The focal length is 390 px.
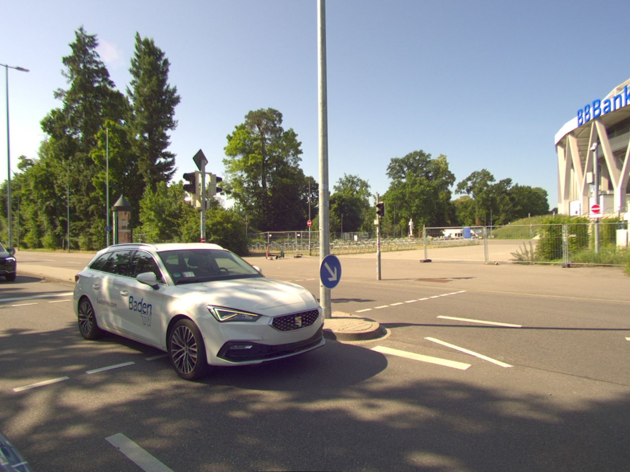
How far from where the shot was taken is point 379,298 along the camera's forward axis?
10.2 meters

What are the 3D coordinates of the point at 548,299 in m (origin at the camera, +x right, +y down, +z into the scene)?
(6.13, 1.64, 10.61)

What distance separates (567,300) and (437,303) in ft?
12.0

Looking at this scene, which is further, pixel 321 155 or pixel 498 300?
pixel 498 300

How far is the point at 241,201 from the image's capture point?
59.9 meters

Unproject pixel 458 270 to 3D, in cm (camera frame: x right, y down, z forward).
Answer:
(675, 157, 1886)

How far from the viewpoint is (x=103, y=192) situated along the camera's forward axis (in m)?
46.8

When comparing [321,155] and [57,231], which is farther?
[57,231]

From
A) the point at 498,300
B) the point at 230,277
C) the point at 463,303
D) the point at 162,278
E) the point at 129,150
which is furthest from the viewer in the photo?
the point at 129,150

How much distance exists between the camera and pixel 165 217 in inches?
1407

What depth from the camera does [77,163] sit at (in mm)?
50470

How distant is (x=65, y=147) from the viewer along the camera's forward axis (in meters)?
50.7

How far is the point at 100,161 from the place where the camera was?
46.0m

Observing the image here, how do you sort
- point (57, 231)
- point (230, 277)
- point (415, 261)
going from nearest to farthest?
point (230, 277) < point (415, 261) < point (57, 231)

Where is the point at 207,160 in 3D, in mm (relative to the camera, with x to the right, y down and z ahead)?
(-2831, -1926, 10190)

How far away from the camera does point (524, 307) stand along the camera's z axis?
30.2 ft

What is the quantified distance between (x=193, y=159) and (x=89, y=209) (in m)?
46.7

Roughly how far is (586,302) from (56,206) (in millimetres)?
63468

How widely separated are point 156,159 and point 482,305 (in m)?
42.9

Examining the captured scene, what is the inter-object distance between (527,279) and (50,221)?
66.3 m

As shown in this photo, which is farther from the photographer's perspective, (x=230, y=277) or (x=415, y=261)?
(x=415, y=261)

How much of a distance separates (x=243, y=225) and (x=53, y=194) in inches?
1575

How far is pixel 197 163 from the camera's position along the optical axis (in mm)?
9794
